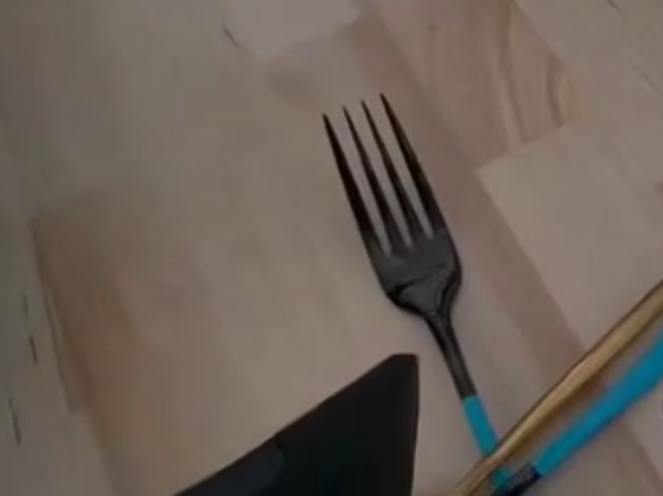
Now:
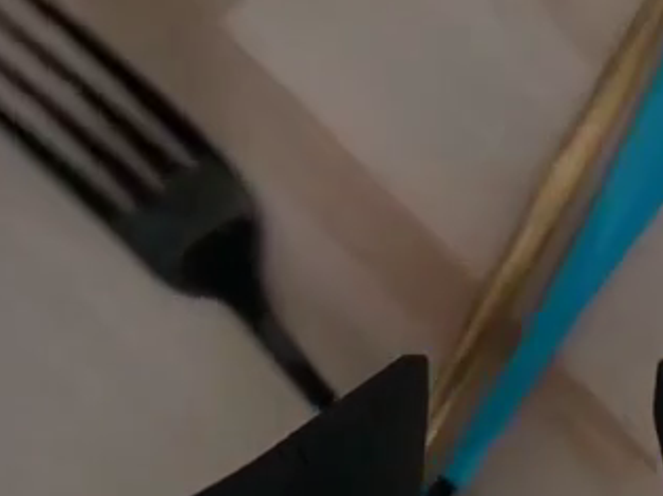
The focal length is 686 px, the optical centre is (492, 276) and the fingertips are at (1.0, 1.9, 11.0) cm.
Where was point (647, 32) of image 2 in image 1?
out of view
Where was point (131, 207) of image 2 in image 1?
[388, 252]
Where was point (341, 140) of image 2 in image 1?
[523, 249]
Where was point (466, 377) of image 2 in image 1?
[562, 408]
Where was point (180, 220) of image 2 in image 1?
[410, 265]
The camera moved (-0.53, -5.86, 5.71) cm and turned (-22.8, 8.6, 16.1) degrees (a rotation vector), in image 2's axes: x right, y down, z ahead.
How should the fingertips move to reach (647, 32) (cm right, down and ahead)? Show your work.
Same point in image 1: out of view, so can't triangulate
Depth ≈ 12.4 cm
Right of the camera = (x - centre x) * depth / focal length = (647 - 492) * 12.4 / 686 = 2.8 cm
Down from the camera = (y - centre y) * depth / focal length = (32 - 276) * 12.4 / 686 = -4.4 cm
From the fingertips = (right, down, depth) - fingertips = (2.8, -4.4, 12.4) - (1.0, 1.9, 11.0) = (1.8, -6.3, 1.4) cm
Would the fingertips close on that exact spot? no
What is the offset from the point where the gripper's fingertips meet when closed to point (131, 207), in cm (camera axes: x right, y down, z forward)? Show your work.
Same point in image 1: (388, 252)
Lens distortion: small
Without the rotation = (388, 252) rotated by (22.8, -8.6, -16.1) degrees = (220, 7)
Parallax in y = 7 - 207 = -200 px
Pixels from centre = 7 - 276 = -269 px
Depth = (focal length * move down - pixels from centre * move ahead) / parallax = (686 * (-5.86) - (-269) * 5.71) / (-200) = (-4019.96 - (-1535.99)) / (-200) = -2483.97 / (-200) = 12.4 cm
Right of the camera = (x - centre x) * depth / focal length = (131 - 492) * 12.4 / 686 = -6.5 cm
Down from the camera = (y - centre y) * depth / focal length = (207 - 276) * 12.4 / 686 = -1.2 cm
From the fingertips = (right, down, depth) - fingertips = (-6.5, -1.2, 12.4) - (1.0, 1.9, 11.0) = (-7.5, -3.1, 1.4) cm
Would the fingertips close on that exact spot? no
